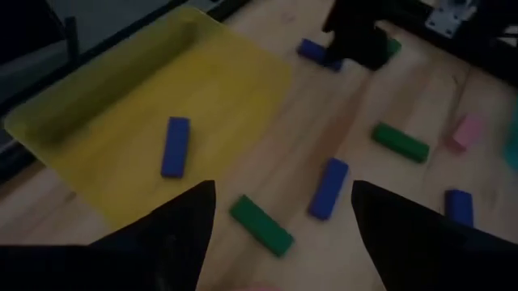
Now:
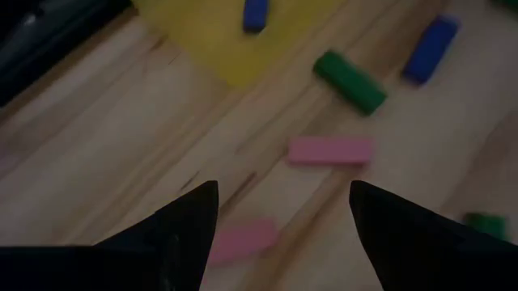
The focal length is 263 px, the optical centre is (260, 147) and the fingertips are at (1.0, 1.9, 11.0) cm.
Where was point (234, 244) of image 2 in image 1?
out of view
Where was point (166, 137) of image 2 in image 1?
out of view
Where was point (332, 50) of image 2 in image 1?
[245, 195]
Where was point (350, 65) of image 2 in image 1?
[261, 210]
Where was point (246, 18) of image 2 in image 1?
[163, 167]
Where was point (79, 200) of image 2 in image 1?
out of view
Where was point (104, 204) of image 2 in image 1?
out of view
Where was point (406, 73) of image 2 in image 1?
[311, 211]
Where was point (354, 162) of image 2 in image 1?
out of view
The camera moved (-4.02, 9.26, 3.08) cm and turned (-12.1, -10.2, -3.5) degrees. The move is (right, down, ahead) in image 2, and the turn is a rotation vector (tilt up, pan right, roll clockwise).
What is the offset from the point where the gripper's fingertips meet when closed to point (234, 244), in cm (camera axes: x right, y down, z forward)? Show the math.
Same point in image 1: out of view, so can't triangulate
Depth by eye ≈ 23.4 cm
Right of the camera = (x - centre x) × depth / focal length = (234 - 260) × 23.4 / 263 = -2.3 cm
Down from the camera = (y - centre y) × depth / focal length = (244 - 147) × 23.4 / 263 = 8.6 cm
Offset = (right, down, depth) - fingertips = (-2.3, 8.6, 23.4) - (1.0, 1.9, 11.0) = (-3.3, 6.7, 12.4) cm
Between the fingers? no
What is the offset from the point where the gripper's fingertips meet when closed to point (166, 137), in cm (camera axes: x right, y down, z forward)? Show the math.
Same point in image 1: out of view, so can't triangulate
Depth by eye ≈ 26.3 cm
Right of the camera = (x - centre x) × depth / focal length = (166 - 260) × 26.3 / 263 = -9.4 cm
Down from the camera = (y - centre y) × depth / focal length = (137 - 147) × 26.3 / 263 = -1.0 cm
Offset = (right, down, depth) - fingertips = (-9.4, -1.0, 26.3) - (1.0, 1.9, 11.0) = (-10.4, -2.9, 15.3) cm
Between the fingers? no
